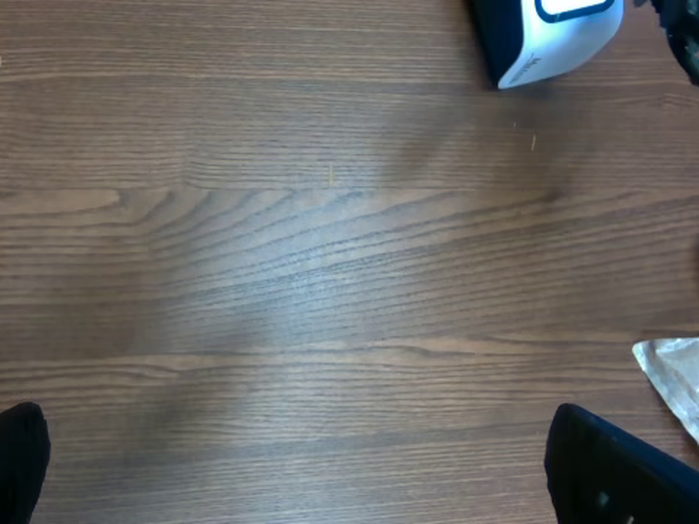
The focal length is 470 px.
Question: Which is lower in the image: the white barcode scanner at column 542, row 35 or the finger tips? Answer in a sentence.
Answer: The finger tips are lower in the image.

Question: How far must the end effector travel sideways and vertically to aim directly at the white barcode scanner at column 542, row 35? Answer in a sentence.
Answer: Move 186 mm right and 71 mm up to align with the white barcode scanner at column 542, row 35.

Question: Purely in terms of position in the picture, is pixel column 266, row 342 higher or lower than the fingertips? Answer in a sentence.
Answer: Pixel column 266, row 342 is higher in the picture.

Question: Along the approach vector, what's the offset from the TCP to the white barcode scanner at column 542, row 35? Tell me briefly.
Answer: Looks like 316 mm.

